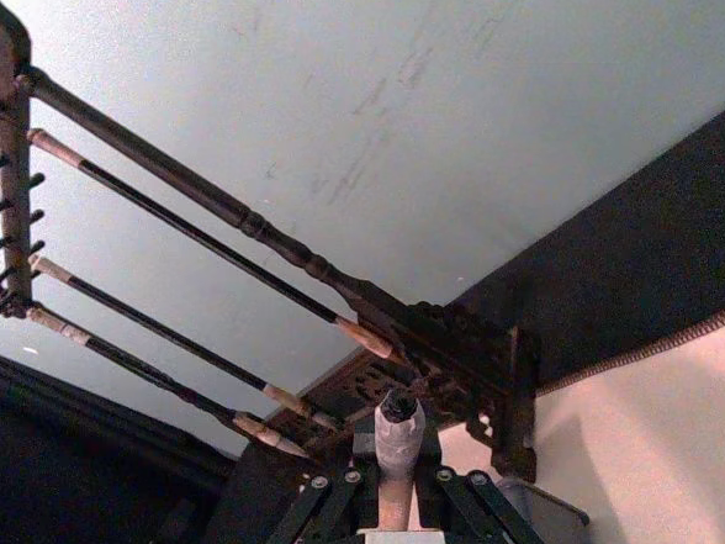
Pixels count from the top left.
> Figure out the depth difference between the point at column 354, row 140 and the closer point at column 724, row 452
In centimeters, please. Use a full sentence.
The point at column 354, row 140 is more remote from the camera than the point at column 724, row 452 by 20.8 cm.
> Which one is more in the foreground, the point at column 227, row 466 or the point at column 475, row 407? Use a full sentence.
Depth-wise, of the point at column 227, row 466 and the point at column 475, row 407, the nearer is the point at column 475, row 407.
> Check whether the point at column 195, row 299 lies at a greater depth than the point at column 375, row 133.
Yes.
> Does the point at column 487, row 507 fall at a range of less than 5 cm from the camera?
No.
